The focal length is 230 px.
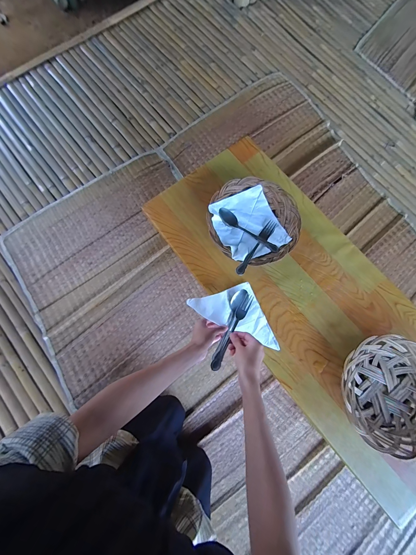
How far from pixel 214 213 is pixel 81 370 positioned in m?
0.708

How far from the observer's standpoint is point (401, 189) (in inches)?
40.72

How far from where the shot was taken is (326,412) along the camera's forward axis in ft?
1.721

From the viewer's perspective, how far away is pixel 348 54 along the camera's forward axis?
46.63 inches

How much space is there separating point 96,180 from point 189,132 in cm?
46.1

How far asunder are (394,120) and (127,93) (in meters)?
1.265

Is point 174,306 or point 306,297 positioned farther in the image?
point 174,306

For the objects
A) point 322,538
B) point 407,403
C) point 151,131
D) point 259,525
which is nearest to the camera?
point 259,525

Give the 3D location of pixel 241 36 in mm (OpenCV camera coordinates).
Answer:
(172, -1222, 1182)

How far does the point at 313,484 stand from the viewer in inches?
29.56

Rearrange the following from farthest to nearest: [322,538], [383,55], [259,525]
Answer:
1. [383,55]
2. [322,538]
3. [259,525]

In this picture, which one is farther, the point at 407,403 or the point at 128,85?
the point at 128,85

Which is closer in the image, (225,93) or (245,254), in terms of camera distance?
(245,254)

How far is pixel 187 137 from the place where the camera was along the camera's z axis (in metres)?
1.034

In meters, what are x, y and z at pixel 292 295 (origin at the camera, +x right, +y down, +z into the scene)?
(0.214, 0.045, 0.590)

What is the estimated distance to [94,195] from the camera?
0.964 m

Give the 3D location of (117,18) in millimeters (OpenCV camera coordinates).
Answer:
(-468, -1338, 1203)

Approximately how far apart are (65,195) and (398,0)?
2054 millimetres

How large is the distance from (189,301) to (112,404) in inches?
10.90

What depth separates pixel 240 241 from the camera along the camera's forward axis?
60.5cm

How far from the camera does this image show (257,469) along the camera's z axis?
0.344 meters

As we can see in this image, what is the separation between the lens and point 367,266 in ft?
2.027

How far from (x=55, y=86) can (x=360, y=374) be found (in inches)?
65.19
